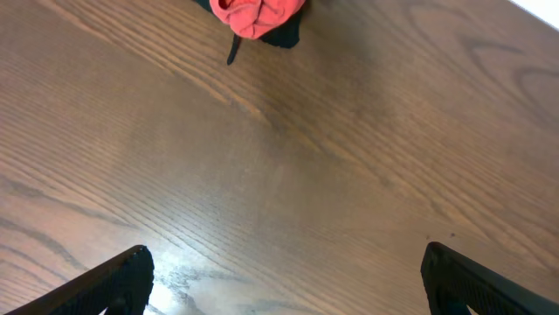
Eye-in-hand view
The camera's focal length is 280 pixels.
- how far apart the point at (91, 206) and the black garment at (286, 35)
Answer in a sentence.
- It's about 12.5 inches.
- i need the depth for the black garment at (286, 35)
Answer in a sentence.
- It's roughly 14.7 inches from the lens.
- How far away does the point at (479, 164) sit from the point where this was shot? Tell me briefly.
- Depth: 15.9 inches.
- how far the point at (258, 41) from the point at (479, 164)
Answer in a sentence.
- The distance is about 14.0 inches.
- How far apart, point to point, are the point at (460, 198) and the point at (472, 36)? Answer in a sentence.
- My estimate is 9.5 inches.
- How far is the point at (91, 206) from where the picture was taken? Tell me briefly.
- Maybe 12.9 inches.
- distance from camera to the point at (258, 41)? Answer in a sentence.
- The point at (258, 41) sits about 14.6 inches away.
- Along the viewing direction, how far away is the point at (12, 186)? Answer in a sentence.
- The camera is 12.5 inches from the point at (12, 186).
